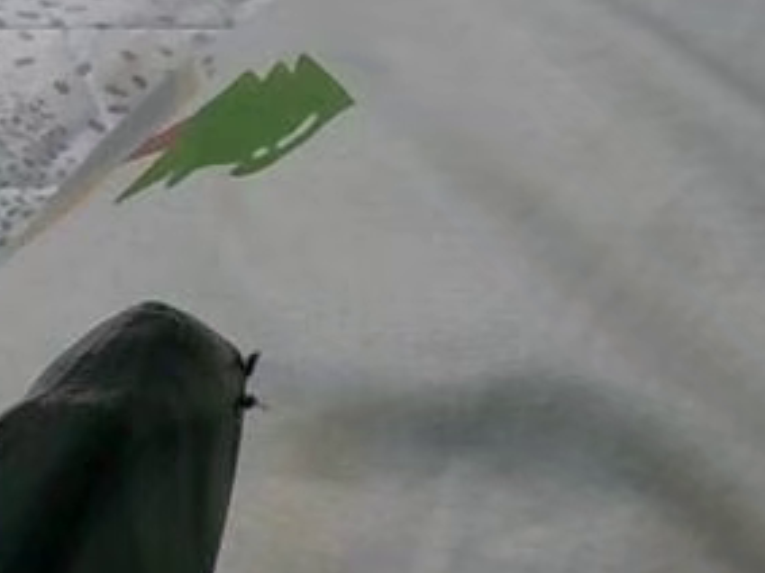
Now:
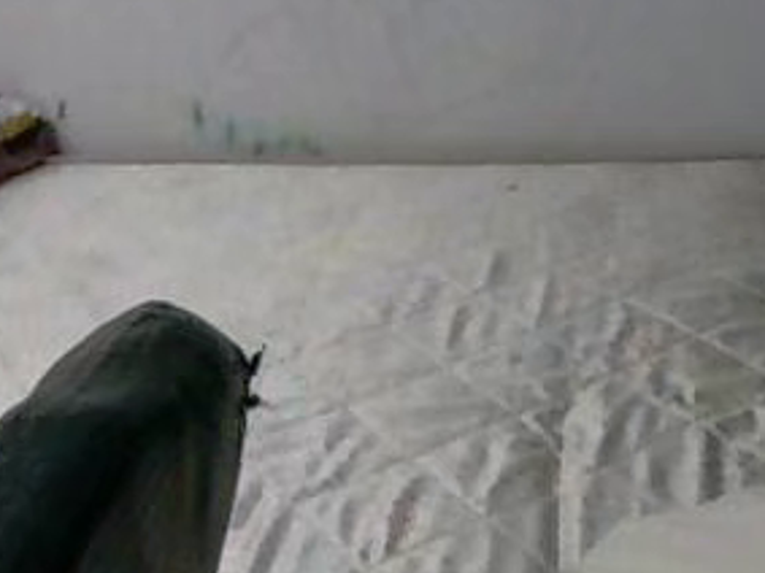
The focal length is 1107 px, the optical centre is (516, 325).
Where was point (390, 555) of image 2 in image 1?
out of view
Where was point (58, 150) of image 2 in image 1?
out of view
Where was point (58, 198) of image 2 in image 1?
out of view
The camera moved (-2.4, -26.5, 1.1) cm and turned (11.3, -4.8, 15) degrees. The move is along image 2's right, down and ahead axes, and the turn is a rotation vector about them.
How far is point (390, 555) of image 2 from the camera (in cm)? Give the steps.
Match in image 1: out of view, so can't triangulate
Estimated depth ~ 70.0 cm
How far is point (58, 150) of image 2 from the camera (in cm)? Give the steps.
Match in image 1: out of view, so can't triangulate
Estimated depth ~ 143.5 cm
